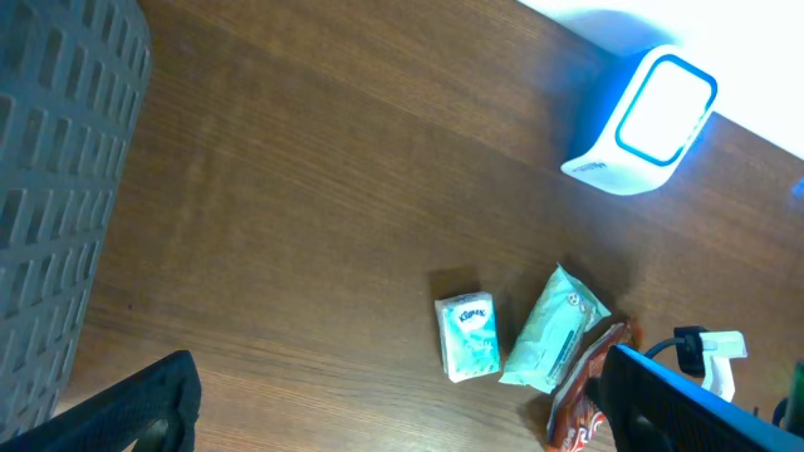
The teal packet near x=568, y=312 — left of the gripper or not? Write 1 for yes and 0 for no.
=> 0
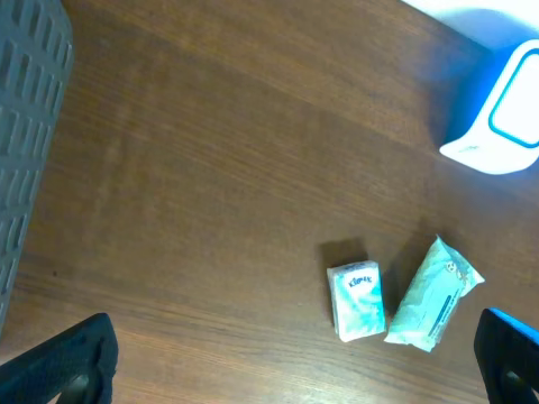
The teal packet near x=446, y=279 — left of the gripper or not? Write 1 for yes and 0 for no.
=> 0
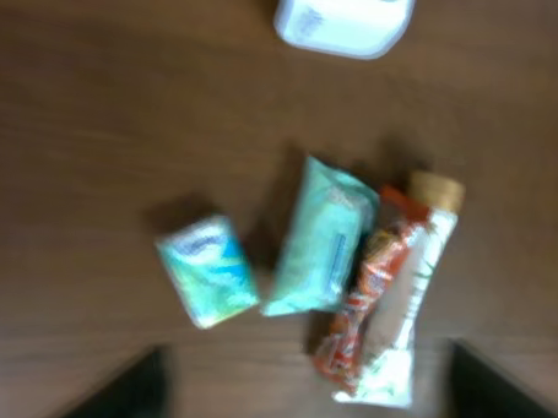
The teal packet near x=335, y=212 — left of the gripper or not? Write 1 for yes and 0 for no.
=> 0
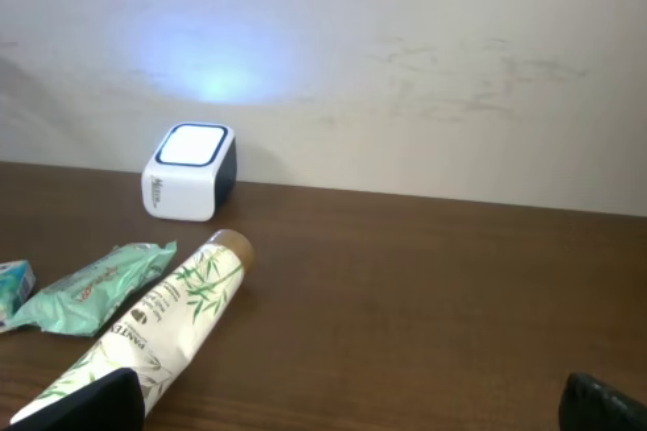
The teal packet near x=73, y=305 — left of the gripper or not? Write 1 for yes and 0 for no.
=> 1
